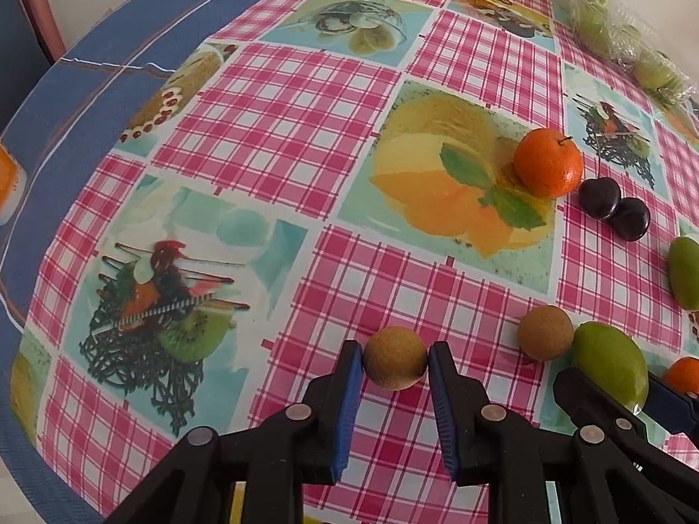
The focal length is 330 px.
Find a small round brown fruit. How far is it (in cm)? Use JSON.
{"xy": [394, 365], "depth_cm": 11.4}
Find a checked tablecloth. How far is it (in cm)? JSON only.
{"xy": [290, 122], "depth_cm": 17.2}
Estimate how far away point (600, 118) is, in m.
0.218
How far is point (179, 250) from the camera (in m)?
0.137
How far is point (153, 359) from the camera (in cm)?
11.7
